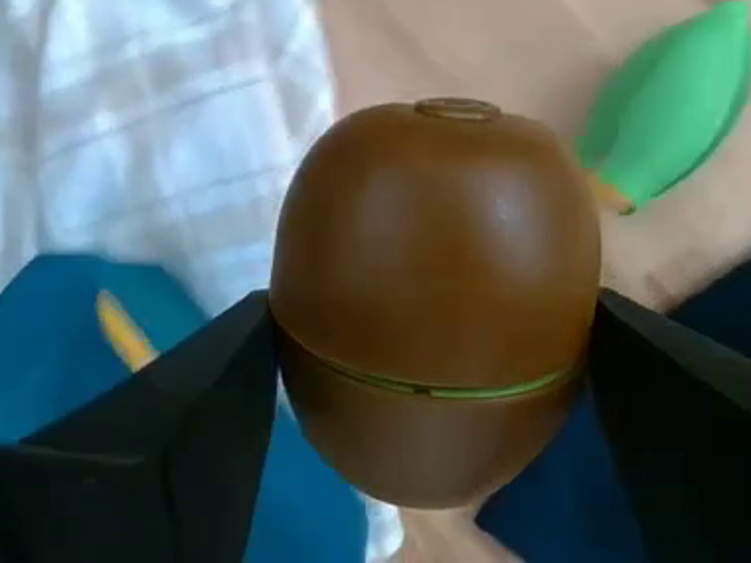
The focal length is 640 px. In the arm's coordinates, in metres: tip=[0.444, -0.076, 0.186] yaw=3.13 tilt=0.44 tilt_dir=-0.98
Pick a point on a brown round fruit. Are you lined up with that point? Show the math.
Brown round fruit: pixel (435, 297)
Going straight down, the gripper lands at: (439, 318)
Gap right in the image ~ 0.004 m
Gap up in the image ~ 0.007 m
Image right, in the arm's axes = (cos(yaw), sin(yaw)) = (cos(3.13), sin(3.13)) = (-1.000, 0.012)
Image up, in the arm's axes = (-sin(yaw), cos(yaw)) = (-0.012, -1.000)
Move = gap right * image right + gap up * image up = 0.004 * (-1.000, 0.012) + 0.007 * (-0.012, -1.000) = (-0.004, -0.007) m
Goal = tip + move = (0.444, -0.076) + (-0.004, -0.007) = (0.440, -0.083) m
Length of the move = sqrt((-0.004)**2 + (-0.007)**2) = 0.008 m
Lined up (within 0.02 m)? 0.008 < 0.02, so yes
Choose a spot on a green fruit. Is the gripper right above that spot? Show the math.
Green fruit: pixel (672, 97)
Going straight down, the gripper lands at: (439, 318)
Gap right in the image ~ 0.061 m
Gap up in the image ~ 0.061 m
Image right, in the arm's axes = (cos(yaw), sin(yaw)) = (cos(3.13), sin(3.13)) = (-1.000, 0.012)
Image up, in the arm's axes = (-sin(yaw), cos(yaw)) = (-0.012, -1.000)
Move = gap right * image right + gap up * image up = 0.061 * (-1.000, 0.012) + 0.061 * (-0.012, -1.000) = (-0.062, -0.060) m
Goal = tip + move = (0.444, -0.076) + (-0.062, -0.060) = (0.382, -0.136) m
Length of the move = sqrt((-0.062)**2 + (-0.060)**2) = 0.086 m
Lined up (within 0.02 m)? 0.086 >= 0.02, so no
